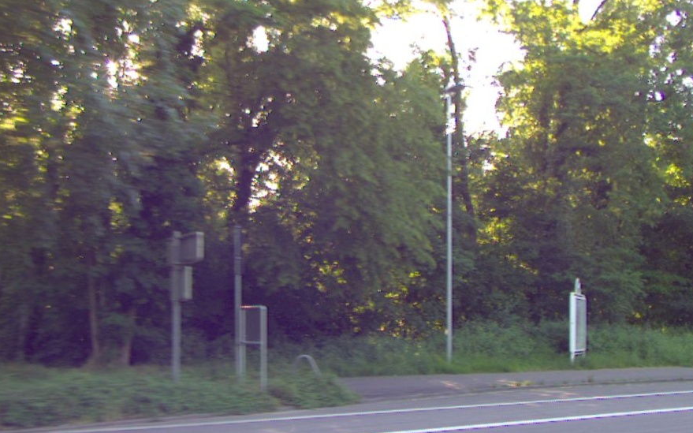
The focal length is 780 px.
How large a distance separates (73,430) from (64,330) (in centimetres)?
1125

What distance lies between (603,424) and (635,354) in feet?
64.8

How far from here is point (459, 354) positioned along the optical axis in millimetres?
25053

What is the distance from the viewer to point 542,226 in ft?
116

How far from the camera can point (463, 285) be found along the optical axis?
109 feet

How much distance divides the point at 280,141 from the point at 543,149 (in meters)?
18.9

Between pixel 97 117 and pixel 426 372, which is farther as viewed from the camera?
pixel 426 372

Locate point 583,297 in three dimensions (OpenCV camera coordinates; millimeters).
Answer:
(9836, 3332, 33970)

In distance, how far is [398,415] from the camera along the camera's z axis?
40.6 feet

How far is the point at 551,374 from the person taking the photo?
2163 centimetres

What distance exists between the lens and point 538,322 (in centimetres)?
2984

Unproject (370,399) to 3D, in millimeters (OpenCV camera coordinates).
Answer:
(462, 3458, 15201)

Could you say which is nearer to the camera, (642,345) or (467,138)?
(642,345)

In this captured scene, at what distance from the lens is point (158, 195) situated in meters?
19.7

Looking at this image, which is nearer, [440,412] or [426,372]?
[440,412]

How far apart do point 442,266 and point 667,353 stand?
9.17 m

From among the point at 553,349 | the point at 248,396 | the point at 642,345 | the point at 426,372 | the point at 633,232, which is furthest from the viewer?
the point at 633,232

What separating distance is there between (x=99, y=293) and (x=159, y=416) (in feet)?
27.6

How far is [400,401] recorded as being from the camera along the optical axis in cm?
1488

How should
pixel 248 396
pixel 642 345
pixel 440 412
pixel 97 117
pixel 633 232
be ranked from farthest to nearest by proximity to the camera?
pixel 633 232, pixel 642 345, pixel 248 396, pixel 440 412, pixel 97 117

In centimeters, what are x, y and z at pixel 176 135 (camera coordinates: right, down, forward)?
(-259, -119, 1176)

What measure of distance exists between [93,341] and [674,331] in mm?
23016

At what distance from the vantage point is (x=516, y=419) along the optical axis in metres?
11.4
